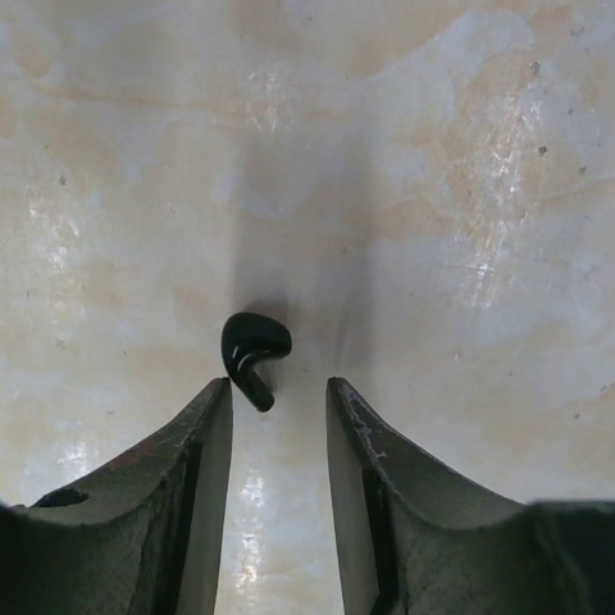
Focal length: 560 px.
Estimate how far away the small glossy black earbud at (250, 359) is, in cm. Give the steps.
True size: about 2.1 cm
Opposite edges: (241, 389), (264, 317)
Size in the image = sqrt((264 - 241)^2 + (389 - 317)^2) = 76 px
Distance = focal length * true size / size in the image = 560 * 2.1 / 76 = 15.5 cm
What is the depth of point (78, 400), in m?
0.170
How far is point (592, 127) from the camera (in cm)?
12.5
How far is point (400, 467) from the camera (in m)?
0.087
